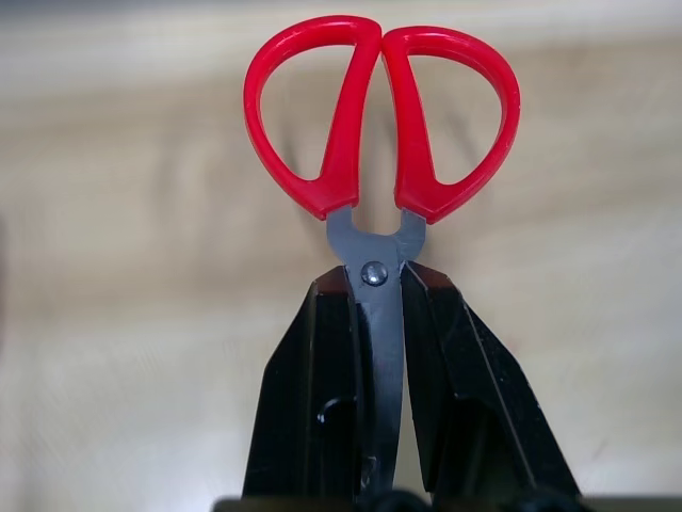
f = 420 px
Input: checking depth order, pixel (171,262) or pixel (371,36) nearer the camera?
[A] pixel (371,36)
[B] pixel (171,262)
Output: [A] pixel (371,36)
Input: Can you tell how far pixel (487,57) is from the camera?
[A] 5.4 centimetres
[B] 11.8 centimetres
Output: [B] 11.8 centimetres
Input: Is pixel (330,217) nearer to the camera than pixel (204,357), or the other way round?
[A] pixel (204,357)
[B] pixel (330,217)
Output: [B] pixel (330,217)
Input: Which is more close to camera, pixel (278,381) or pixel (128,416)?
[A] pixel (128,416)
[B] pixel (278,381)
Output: [B] pixel (278,381)
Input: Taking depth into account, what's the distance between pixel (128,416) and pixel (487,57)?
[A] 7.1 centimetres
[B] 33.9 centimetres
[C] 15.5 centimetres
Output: [C] 15.5 centimetres
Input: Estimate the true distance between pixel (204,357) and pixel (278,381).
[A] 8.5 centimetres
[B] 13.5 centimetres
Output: [A] 8.5 centimetres
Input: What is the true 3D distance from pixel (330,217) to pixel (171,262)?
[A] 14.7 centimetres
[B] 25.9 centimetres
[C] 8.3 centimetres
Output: [C] 8.3 centimetres
